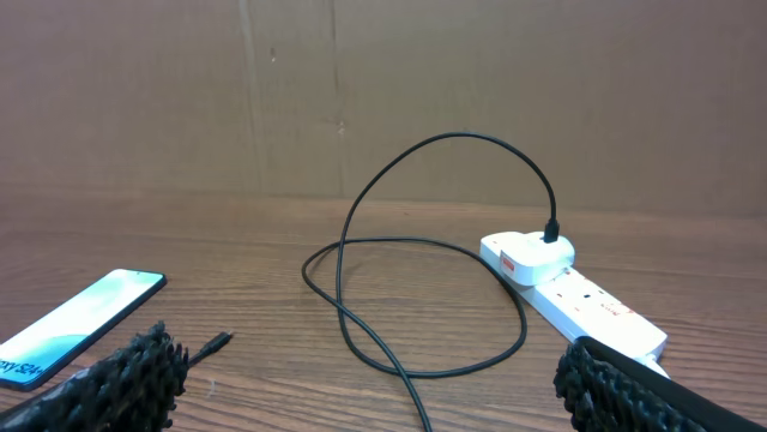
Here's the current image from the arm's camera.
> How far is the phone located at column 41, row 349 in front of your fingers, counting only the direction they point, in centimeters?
19.1 centimeters
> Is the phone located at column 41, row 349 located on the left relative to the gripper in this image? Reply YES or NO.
YES
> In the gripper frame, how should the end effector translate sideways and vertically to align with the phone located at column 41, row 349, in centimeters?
left by 30.6 centimeters / down by 18.4 centimeters
